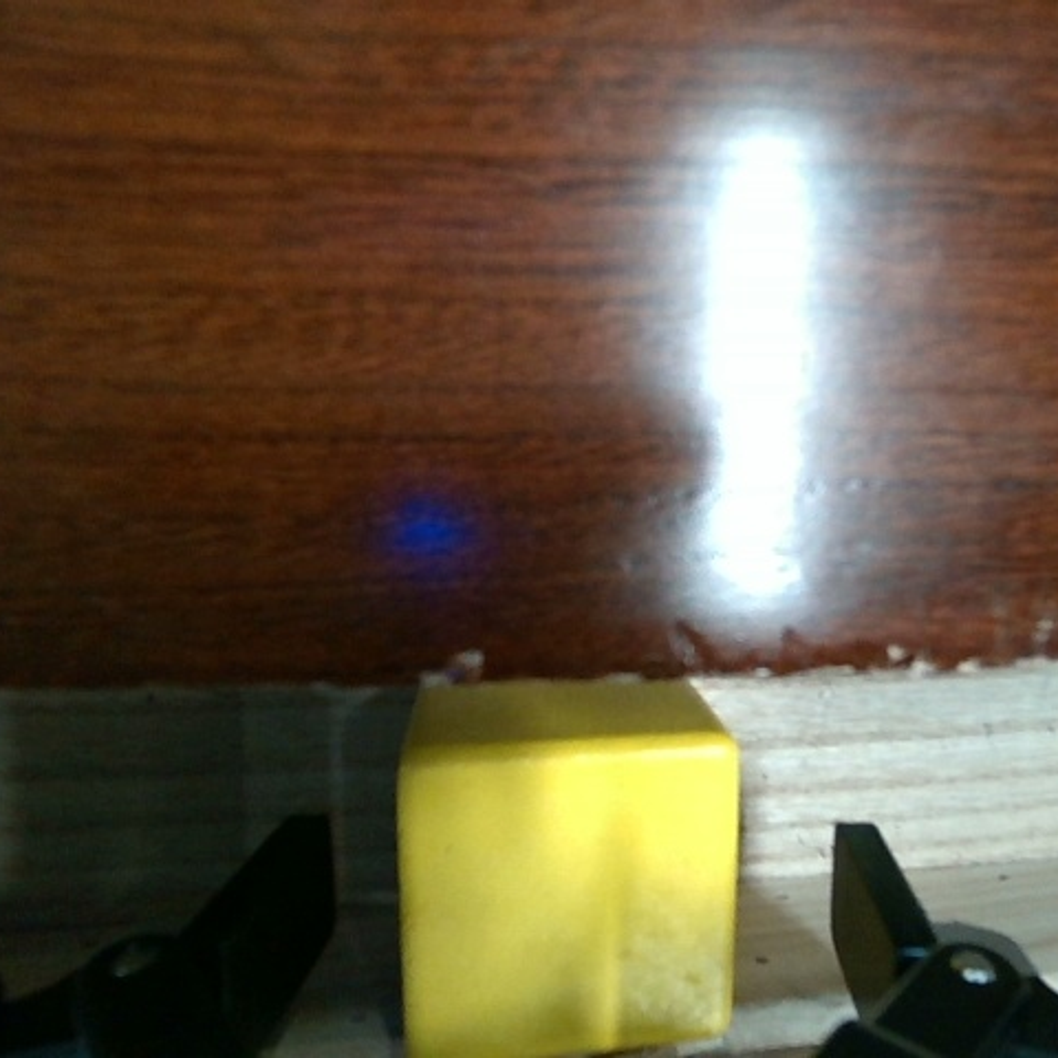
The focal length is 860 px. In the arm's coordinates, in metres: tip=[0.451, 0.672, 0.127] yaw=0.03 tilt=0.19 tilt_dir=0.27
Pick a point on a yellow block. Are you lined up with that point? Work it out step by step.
Yellow block: pixel (563, 862)
Spot straight below the gripper: (590, 842)
Offset right in the image ~ -0.008 m
Offset up in the image ~ 0.014 m, after correcting for the viewing angle (in raw pixels, the point is below the landing spot)
Image right, in the arm's axes = (cos(yaw), sin(yaw)) = (cos(0.03), sin(0.03)) = (1.000, 0.030)
Image up, in the arm's axes = (-sin(yaw), cos(yaw)) = (-0.030, 1.000)
Move = offset right * image right + offset up * image up = -0.008 * (1.000, 0.030) + 0.014 * (-0.030, 1.000) = (-0.008, 0.014) m
Target = tip + move = (0.451, 0.672) + (-0.008, 0.014) = (0.443, 0.686) m
Distance to move = sqrt((-0.008)**2 + 0.014**2) = 0.016 m
Lined up (within 0.02 m)? 0.016 < 0.02, so yes
